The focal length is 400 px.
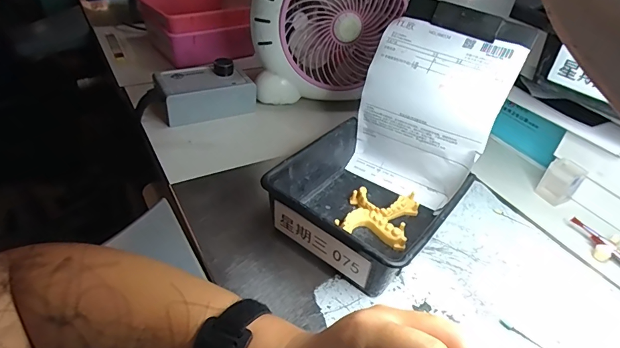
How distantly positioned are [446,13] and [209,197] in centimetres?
33.6

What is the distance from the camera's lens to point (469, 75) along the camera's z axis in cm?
41.9

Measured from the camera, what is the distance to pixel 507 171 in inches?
22.67

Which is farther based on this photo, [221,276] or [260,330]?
[221,276]

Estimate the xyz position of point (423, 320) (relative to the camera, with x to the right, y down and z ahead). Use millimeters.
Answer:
(63, 82, 225)

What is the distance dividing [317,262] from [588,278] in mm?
290

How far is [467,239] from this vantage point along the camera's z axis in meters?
0.46

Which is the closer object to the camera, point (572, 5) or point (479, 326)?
point (572, 5)

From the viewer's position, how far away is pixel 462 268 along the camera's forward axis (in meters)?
0.42

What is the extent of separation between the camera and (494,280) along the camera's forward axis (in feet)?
1.35

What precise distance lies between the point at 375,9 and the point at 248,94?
0.738ft

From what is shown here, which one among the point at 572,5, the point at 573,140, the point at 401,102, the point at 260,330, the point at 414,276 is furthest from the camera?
the point at 573,140

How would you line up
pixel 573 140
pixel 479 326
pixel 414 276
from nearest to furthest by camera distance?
1. pixel 479 326
2. pixel 414 276
3. pixel 573 140

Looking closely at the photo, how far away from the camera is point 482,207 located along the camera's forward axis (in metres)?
0.50

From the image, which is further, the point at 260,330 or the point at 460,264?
the point at 460,264

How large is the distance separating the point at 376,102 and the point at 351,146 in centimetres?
7.1

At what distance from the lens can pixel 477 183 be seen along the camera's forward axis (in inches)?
21.15

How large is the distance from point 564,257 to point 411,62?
0.906 ft

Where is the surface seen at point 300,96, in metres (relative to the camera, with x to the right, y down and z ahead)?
(-0.015, -0.125, 0.652)

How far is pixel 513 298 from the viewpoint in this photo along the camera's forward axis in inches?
15.62

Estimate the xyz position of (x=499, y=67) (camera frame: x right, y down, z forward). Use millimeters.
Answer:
(193, -109, 410)

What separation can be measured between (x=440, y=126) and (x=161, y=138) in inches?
14.76

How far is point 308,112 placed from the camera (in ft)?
2.13
